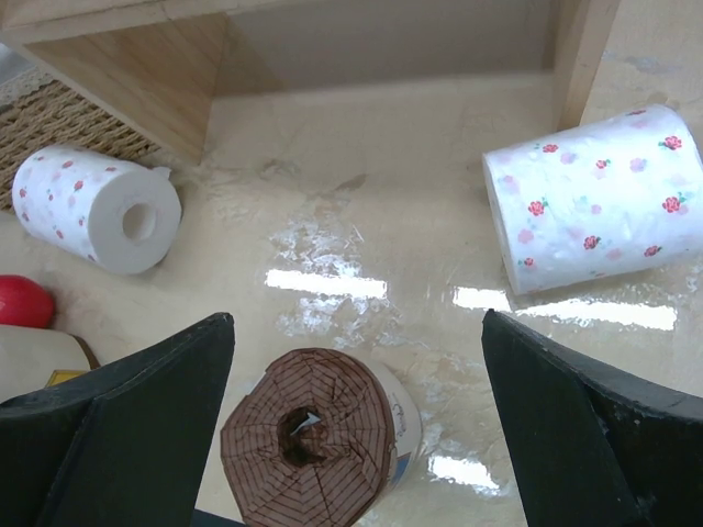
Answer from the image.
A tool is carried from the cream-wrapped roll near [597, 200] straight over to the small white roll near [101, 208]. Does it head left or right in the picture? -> left
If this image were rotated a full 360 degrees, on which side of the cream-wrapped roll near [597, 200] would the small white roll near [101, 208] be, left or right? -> left
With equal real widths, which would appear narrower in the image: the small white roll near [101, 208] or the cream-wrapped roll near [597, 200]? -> the small white roll
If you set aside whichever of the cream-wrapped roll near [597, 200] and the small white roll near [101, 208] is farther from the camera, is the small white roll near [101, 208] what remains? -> no
